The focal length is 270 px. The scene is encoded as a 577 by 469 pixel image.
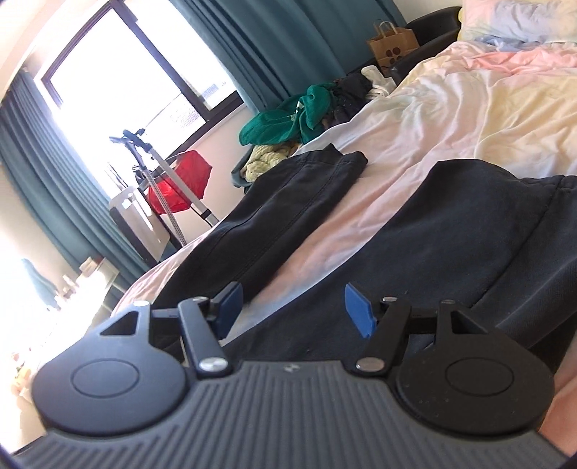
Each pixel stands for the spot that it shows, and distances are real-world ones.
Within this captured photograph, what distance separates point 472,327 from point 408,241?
0.174 meters

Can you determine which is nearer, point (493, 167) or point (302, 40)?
point (493, 167)

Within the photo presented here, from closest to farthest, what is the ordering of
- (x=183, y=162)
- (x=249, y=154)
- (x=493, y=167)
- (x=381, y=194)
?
(x=493, y=167)
(x=381, y=194)
(x=183, y=162)
(x=249, y=154)

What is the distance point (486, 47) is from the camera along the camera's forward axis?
0.460m

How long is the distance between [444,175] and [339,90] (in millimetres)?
1108

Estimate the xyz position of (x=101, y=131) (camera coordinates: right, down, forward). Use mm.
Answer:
(-1469, -709, 1588)

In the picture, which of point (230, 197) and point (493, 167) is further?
point (230, 197)

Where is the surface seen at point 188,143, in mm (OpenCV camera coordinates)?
(-706, -541, 1662)

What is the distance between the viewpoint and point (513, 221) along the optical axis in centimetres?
15.4

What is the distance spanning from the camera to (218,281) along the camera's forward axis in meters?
0.369

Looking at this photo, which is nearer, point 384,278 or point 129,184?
point 384,278

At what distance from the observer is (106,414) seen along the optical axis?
0.033 m

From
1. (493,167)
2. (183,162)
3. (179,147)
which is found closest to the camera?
(493,167)

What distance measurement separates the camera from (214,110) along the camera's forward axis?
5.306 feet

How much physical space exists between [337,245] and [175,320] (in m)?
0.266

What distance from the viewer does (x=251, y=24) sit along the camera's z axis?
4.217 ft

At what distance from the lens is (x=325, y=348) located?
216 mm

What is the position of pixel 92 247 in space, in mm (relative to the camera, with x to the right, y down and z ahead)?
(-1530, 179, 1627)

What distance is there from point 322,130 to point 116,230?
1.519 meters

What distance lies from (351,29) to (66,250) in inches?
104.47

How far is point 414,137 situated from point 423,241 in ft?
0.869

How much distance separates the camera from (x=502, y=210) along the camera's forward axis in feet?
0.553

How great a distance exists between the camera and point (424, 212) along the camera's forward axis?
0.245 meters
